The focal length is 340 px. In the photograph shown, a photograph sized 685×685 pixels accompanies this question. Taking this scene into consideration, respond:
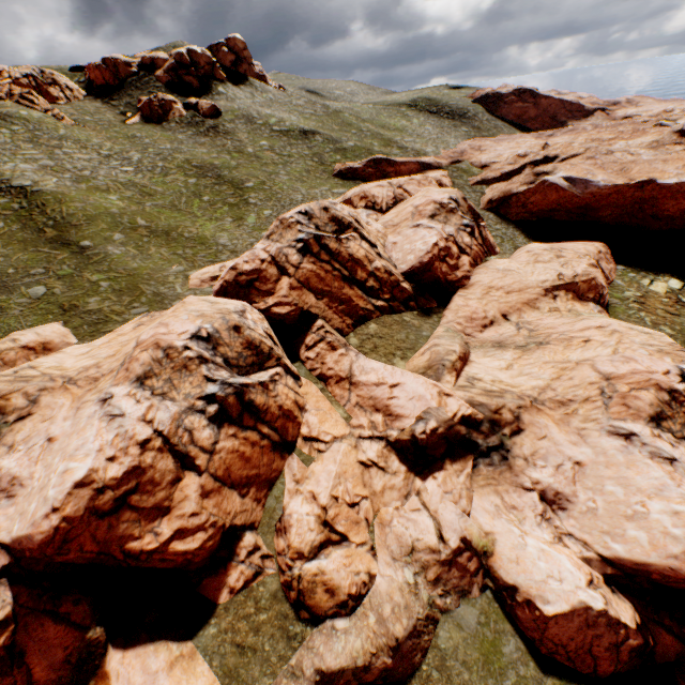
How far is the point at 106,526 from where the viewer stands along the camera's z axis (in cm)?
1373

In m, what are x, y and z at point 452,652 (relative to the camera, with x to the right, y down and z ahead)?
(4.89, 13.82, 15.28)

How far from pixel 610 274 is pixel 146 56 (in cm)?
7882

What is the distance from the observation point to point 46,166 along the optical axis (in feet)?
125

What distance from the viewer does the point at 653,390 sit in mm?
19297

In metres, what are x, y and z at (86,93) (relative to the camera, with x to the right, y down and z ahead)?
(-43.64, -42.37, 58.31)

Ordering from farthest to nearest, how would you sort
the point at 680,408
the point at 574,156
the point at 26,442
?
1. the point at 574,156
2. the point at 680,408
3. the point at 26,442

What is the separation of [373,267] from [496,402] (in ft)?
50.4

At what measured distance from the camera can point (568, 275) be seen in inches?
1260

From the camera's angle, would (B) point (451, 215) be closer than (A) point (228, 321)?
No

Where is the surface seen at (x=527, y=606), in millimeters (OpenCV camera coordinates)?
(8507, 12156, 15781)

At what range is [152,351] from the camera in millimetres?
18156

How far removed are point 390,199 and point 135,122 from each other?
42532mm

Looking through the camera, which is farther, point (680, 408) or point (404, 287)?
point (404, 287)

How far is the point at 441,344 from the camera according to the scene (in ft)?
85.6

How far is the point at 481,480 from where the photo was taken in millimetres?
20047

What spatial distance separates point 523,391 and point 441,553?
38.3ft

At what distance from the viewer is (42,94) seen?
51.0 metres

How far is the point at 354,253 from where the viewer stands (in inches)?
1177

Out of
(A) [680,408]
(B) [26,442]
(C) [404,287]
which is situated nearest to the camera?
(B) [26,442]

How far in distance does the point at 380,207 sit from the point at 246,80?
47.5 meters

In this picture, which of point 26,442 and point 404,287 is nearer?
point 26,442

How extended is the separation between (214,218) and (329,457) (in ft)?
101
